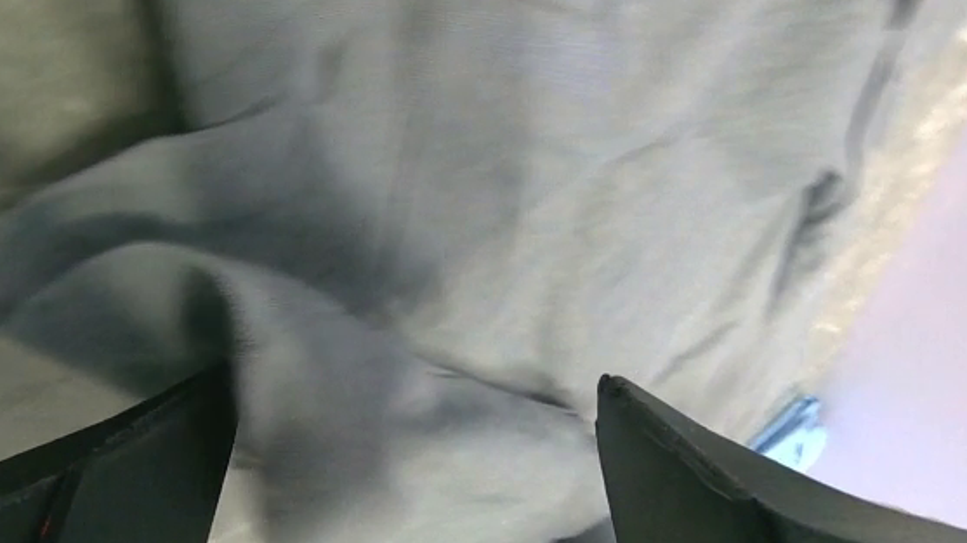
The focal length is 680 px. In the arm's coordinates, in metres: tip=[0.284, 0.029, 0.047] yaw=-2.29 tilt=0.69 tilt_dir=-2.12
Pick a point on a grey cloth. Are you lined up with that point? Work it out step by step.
Grey cloth: pixel (532, 139)
Where the gripper would land if lowered straight down: (350, 319)
Offset right in the image ≈ 0.056 m
Offset up in the image ≈ 0.028 m
Image right, in the arm's axes = (cos(yaw), sin(yaw)) = (cos(-2.29), sin(-2.29)) = (-0.659, -0.752)
Image up, in the arm's axes = (-sin(yaw), cos(yaw)) = (0.752, -0.659)
Move = offset right · image right + offset up · image up = 0.056 · (-0.659, -0.752) + 0.028 · (0.752, -0.659) = (-0.016, -0.061) m
New position = tip + move = (0.284, 0.029) + (-0.016, -0.061) = (0.268, -0.032) m
Length of the move = √((-0.016)² + (-0.061)²) = 0.063 m
Lined up (within 0.02 m)? 0.063 ≥ 0.02, so no
